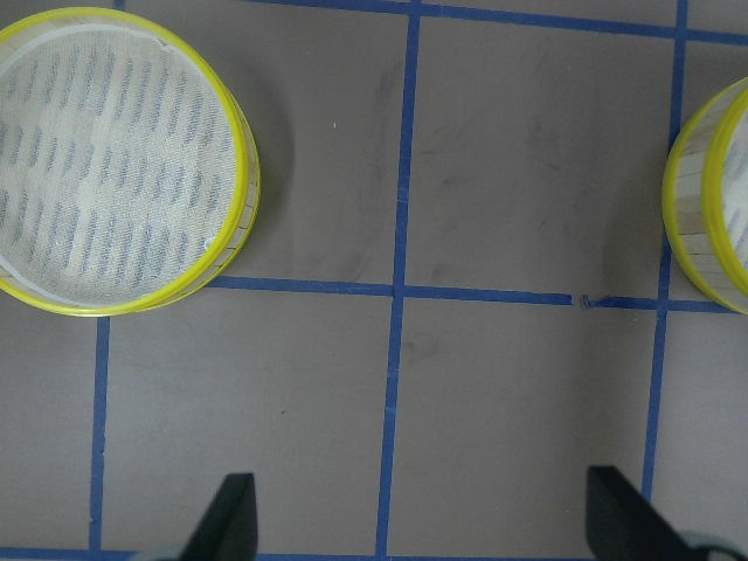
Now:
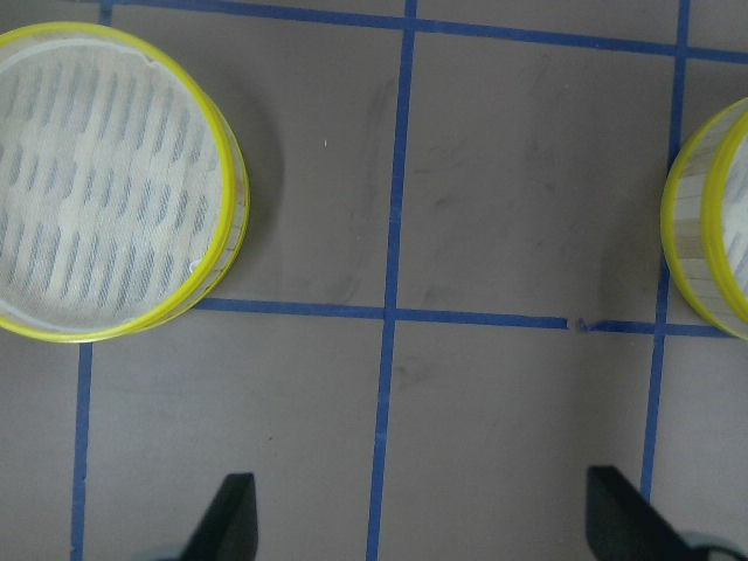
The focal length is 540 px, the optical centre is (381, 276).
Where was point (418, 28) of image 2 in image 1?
[424, 13]
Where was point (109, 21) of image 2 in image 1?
[123, 7]
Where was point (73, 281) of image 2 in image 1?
[91, 259]
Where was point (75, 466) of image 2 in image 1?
[94, 441]
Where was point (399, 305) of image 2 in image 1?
[407, 282]
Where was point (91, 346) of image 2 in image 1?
[108, 322]
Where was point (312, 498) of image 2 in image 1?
[324, 471]
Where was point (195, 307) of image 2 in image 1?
[209, 285]
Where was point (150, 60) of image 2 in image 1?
[164, 44]
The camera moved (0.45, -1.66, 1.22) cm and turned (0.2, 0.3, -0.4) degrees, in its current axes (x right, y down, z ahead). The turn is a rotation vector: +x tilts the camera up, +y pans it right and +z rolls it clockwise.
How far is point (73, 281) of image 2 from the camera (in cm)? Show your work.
Same point in image 1: (91, 259)
Lens distortion: small
With the camera's turn undone = (91, 259) rotated by (-0.2, -0.3, 0.4) degrees = (87, 259)
Shift in y = 259 - 281 = -22 px
Pixels from centre = 259 - 276 = -17 px
Depth = (focal length * move down - pixels from centre * move ahead) / shift = (540 * (-1.66) - (-17) * 1.22) / (-22) = (-896.4 - (-20.74)) / (-22) = -875.66 / (-22) = 39.8 cm
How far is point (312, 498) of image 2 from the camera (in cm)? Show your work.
Same point in image 1: (324, 471)
Lens distortion: small
With the camera's turn undone = (324, 471) rotated by (-0.2, -0.3, 0.4) degrees = (320, 473)
Shift in y = 473 - 498 = -25 px
Pixels from centre = 473 - 276 = 197 px
Depth = (focal length * move down - pixels from centre * move ahead) / shift = (540 * (-1.66) - 197 * 1.22) / (-25) = (-896.4 - 240.34) / (-25) = -1136.74 / (-25) = 45.5 cm
